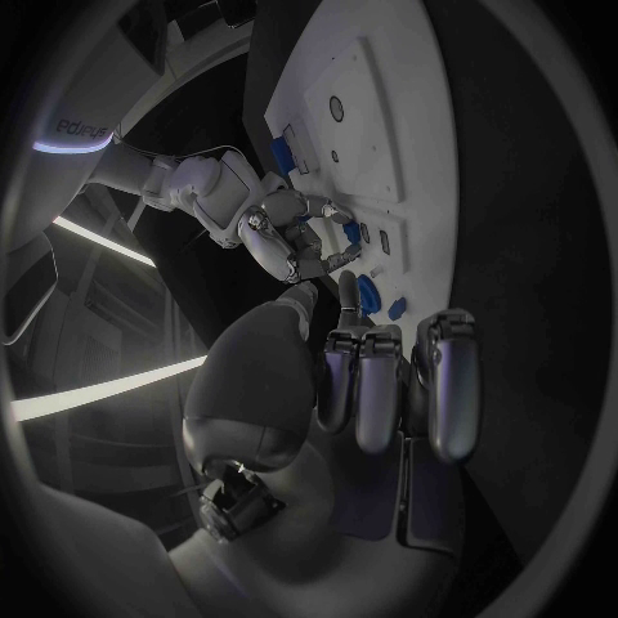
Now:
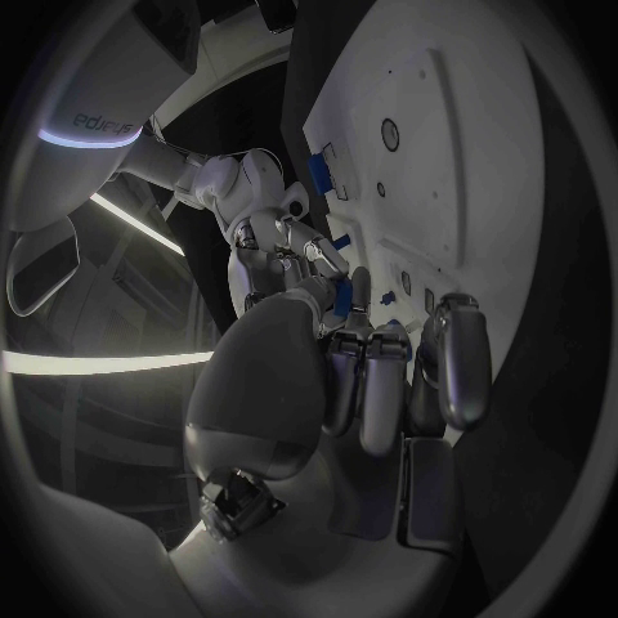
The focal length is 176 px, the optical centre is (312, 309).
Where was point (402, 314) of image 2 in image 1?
[366, 265]
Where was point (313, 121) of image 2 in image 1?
[273, 108]
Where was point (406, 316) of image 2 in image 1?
[369, 265]
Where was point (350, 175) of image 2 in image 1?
[308, 150]
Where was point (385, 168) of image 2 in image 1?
[336, 137]
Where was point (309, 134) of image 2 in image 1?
[270, 120]
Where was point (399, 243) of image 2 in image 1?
[355, 200]
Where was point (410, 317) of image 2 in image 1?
[373, 265]
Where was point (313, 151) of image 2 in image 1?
[275, 135]
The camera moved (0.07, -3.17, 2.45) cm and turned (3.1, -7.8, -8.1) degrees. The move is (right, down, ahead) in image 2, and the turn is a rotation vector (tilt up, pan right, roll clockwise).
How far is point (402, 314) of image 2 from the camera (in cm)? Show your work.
Match in image 1: (366, 265)
Lens distortion: too large to triangulate
Depth ≈ 23.1 cm
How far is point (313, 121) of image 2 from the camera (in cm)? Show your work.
Match in image 1: (273, 108)
Lens distortion: too large to triangulate
Depth ≈ 23.7 cm
